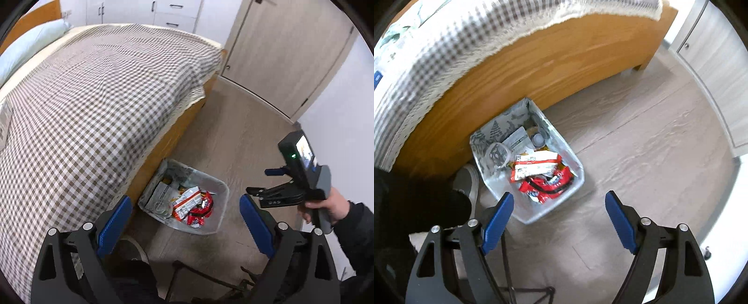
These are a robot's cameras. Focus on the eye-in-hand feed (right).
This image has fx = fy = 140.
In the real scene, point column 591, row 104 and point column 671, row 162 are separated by 0.41 meters, point to point.
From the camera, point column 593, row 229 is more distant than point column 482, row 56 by 0.29 meters.
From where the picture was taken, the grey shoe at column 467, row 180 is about 0.46 meters away.
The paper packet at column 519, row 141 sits 0.44 meters from the camera.
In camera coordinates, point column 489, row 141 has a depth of 0.40 meters.
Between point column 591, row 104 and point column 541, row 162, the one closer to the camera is point column 541, row 162.
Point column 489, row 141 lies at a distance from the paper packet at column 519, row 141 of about 0.10 meters.
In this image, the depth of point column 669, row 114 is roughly 0.51 meters.
